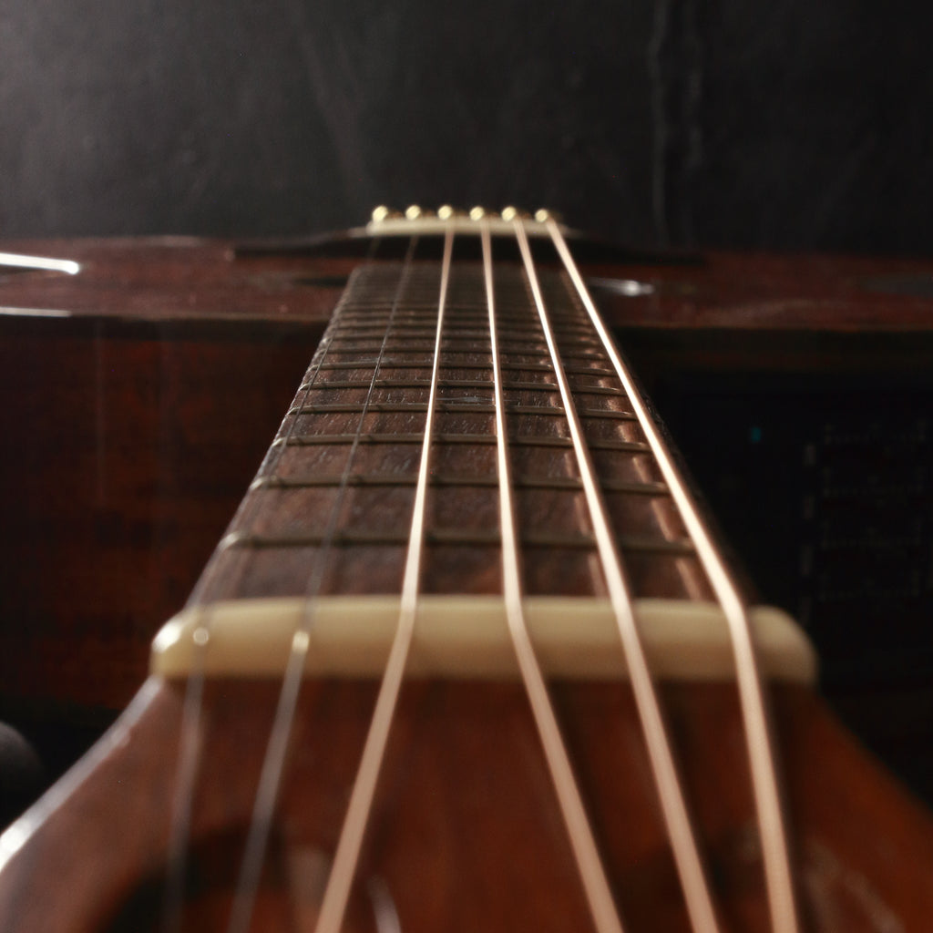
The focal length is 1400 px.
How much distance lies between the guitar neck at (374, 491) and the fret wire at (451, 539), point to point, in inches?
0.5in

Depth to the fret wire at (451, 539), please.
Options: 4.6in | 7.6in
4.6in

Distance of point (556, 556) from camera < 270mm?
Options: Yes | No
Yes

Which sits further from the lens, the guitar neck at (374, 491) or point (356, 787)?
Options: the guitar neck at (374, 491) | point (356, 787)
the guitar neck at (374, 491)

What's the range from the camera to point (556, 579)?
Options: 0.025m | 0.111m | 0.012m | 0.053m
0.111m

